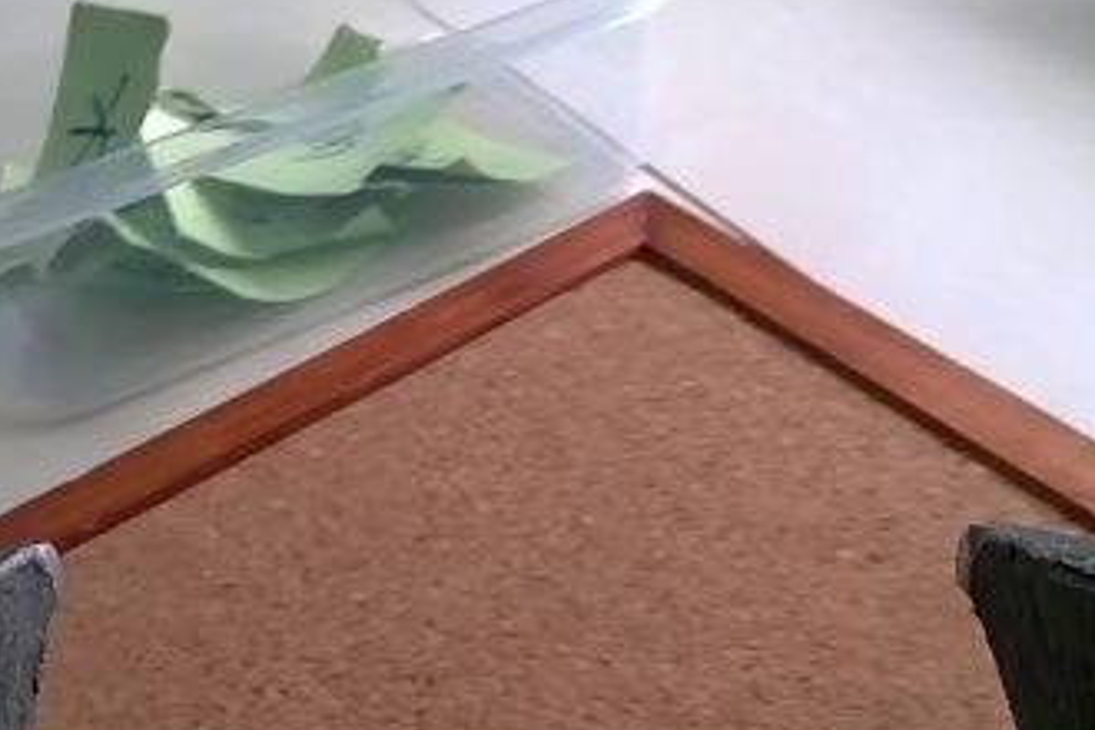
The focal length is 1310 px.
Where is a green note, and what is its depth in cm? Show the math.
Pixel: (114, 44)
Edges: (61, 86), (152, 106)
Apparent size = √((152 - 61)² + (106 - 86)²) = 93 px
Real size ≈ 2.4 cm
Distance = focal length × real size / apparent size = 1310 × 2.4 / 93 = 33.8 cm
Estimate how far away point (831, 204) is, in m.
0.331
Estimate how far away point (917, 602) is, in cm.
23.8
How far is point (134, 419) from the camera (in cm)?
30.7
